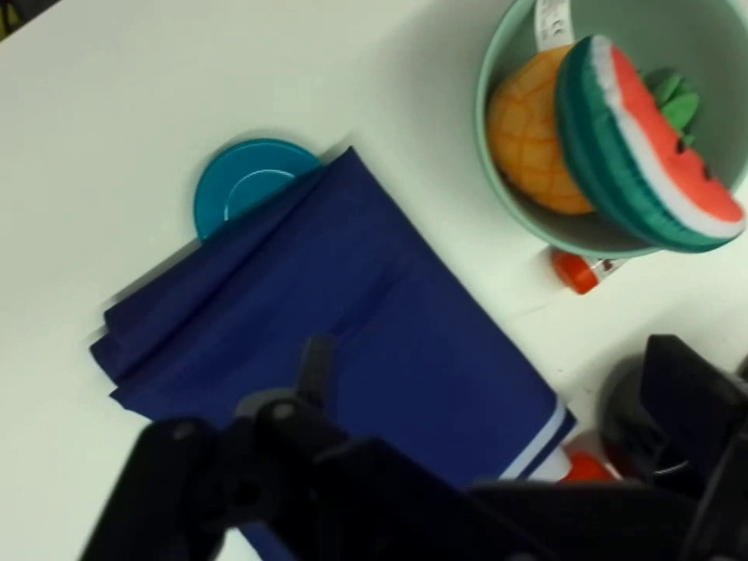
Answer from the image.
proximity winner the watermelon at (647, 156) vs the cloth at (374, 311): watermelon
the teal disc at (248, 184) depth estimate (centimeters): 38.3
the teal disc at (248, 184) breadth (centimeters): 4.1
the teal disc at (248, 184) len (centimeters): 8.0
